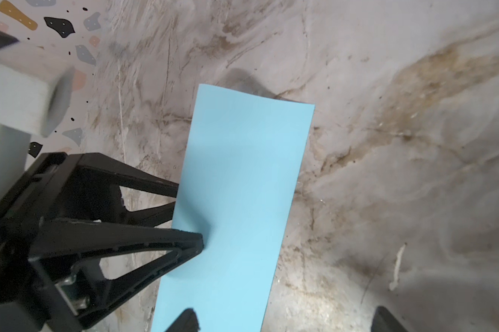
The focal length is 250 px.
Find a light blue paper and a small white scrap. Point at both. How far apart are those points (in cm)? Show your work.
Light blue paper: at (248, 132), depth ≈ 16.0 cm
Small white scrap: at (399, 256), depth ≈ 10.4 cm
Difference in the image plane ≈ 9.0 cm
Depth difference = 16.0 − 10.4 = 5.6 cm
Total distance = √(difference in the image plane² + depth difference²) = √(9.0² + 5.6²) = 10.6 cm
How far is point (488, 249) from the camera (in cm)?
8.6
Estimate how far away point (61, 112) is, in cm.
12.8
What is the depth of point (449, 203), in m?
0.095
